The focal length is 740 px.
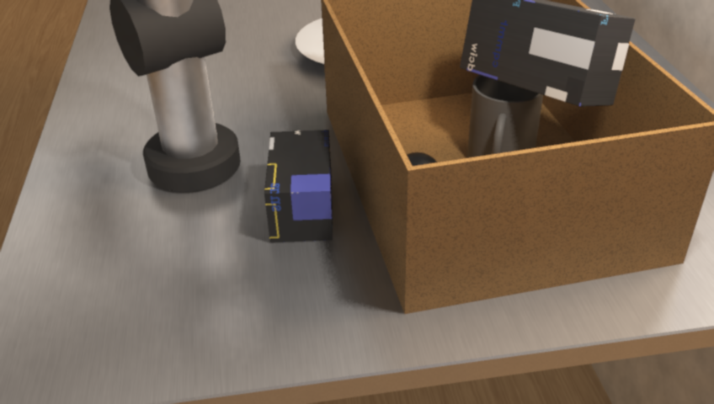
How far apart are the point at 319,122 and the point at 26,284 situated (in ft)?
1.399

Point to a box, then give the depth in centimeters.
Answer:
(299,187), 77.7 centimeters

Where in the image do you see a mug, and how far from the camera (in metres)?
[502,118], 0.833 metres

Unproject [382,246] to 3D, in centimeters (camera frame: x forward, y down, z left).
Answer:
(78.0, 4.6, -2.7)

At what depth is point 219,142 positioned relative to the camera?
91.2 cm

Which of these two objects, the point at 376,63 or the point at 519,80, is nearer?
the point at 519,80

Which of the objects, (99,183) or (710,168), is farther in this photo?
(99,183)

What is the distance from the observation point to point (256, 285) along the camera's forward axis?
2.488 ft

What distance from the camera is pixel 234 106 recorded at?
41.45 inches

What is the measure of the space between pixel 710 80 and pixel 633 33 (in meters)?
0.155

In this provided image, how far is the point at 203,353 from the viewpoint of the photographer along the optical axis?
2.257 ft

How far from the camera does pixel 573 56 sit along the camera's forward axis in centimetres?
74.2

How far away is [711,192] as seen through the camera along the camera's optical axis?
2.844 feet

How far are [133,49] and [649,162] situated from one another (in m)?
0.534

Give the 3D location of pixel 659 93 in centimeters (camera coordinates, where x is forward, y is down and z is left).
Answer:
(75.7, -11.1, -30.9)

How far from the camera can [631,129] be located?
821 millimetres

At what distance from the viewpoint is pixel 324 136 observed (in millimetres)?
854

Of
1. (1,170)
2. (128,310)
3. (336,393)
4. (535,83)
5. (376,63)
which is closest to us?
(336,393)

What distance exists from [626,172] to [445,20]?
0.397 metres
